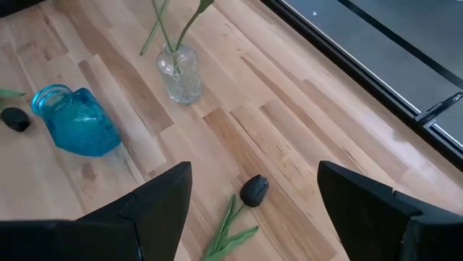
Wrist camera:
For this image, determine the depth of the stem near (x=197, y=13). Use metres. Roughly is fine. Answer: 0.28 m.
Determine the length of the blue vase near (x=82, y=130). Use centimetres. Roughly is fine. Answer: 12 cm.
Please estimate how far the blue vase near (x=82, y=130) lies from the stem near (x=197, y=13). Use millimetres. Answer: 209 mm.
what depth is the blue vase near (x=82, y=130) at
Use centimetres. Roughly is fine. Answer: 31 cm.
